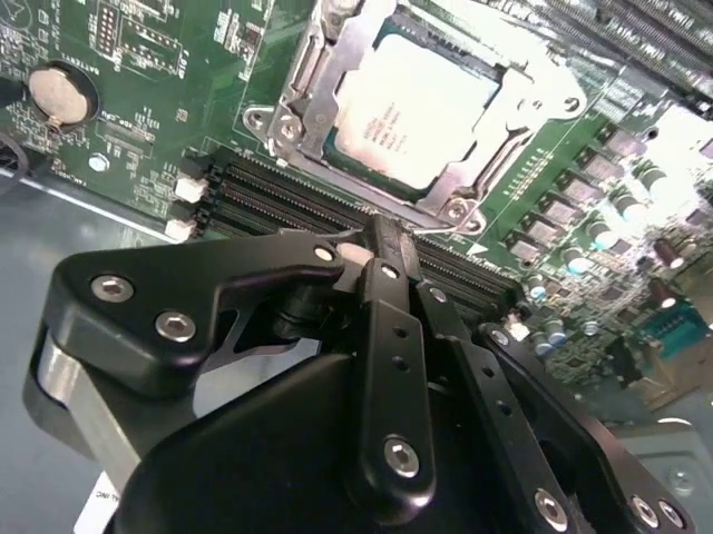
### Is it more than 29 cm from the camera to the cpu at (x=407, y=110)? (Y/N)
N

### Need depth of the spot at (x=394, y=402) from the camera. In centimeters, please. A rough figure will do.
7 cm from the camera.

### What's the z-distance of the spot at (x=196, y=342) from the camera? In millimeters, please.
72 mm from the camera.

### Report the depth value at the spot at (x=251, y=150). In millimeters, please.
It's 170 mm away.

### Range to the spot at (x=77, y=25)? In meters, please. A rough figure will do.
The camera is 0.15 m from the spot at (x=77, y=25).

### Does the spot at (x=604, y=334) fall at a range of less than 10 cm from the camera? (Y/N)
N

